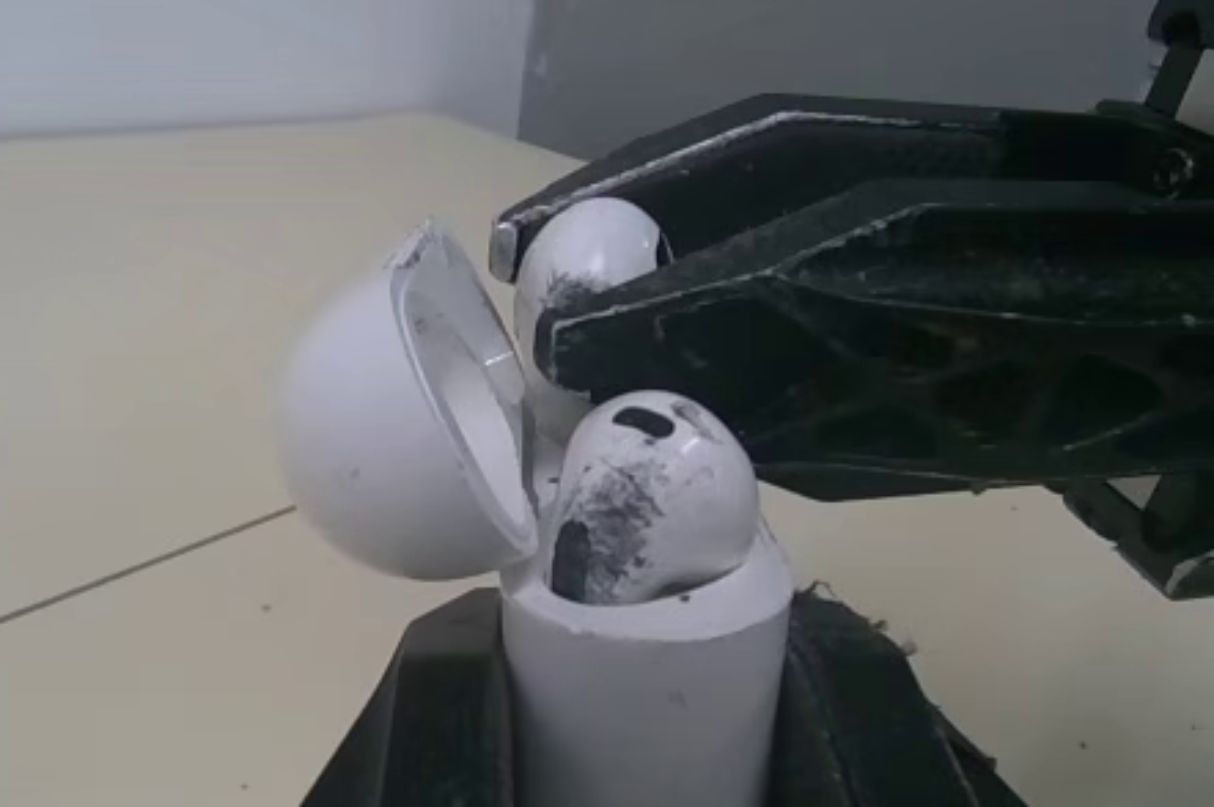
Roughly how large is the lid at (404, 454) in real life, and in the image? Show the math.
Actual span: about 2.1 cm
Opposite edges: (386, 260), (416, 577)
Span in the image = sqrt((416 - 386)^2 + (577 - 260)^2) = 318 px
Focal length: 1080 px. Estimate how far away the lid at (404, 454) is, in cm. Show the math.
Depth = focal length * actual span / span in the image = 1080 * 2.1 / 318 = 7.1 cm
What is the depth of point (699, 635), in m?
0.068
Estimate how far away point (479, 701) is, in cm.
7.0
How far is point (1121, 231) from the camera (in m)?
0.087
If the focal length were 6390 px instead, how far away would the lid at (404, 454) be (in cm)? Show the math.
Depth = focal length * actual span / span in the image = 6390 * 2.1 / 318 = 42.2 cm
